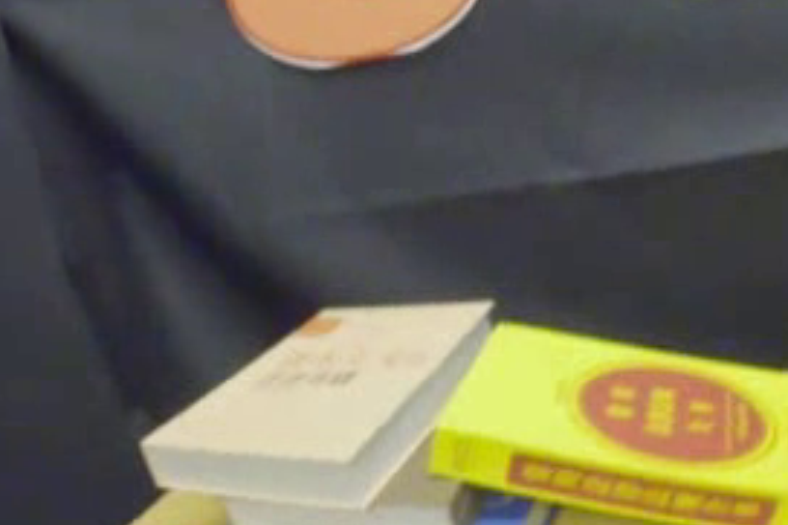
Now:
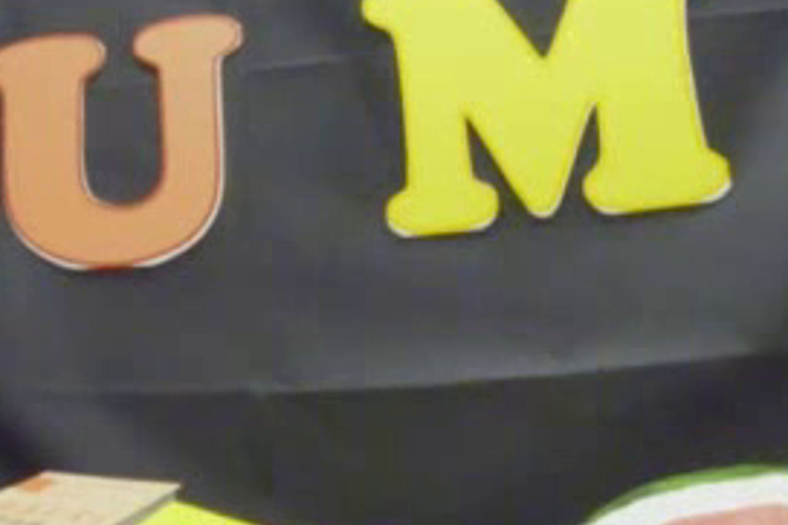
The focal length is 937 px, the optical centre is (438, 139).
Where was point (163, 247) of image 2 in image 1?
[425, 28]
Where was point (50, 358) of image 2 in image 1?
[306, 175]
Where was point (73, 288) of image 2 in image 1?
[324, 90]
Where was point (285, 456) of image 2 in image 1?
[590, 257]
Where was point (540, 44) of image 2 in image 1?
out of view
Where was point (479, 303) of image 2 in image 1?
out of view
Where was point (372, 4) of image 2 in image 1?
out of view
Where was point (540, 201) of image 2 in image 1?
out of view
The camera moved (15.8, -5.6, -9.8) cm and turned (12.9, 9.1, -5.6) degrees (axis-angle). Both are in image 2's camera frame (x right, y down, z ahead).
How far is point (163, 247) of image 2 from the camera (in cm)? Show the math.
Match in image 1: (425, 28)
Lens distortion: too large to triangulate
Depth by eye: about 100.3 cm
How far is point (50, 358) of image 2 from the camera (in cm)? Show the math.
Match in image 1: (306, 175)
Lens distortion: too large to triangulate
Depth by eye: about 99.3 cm
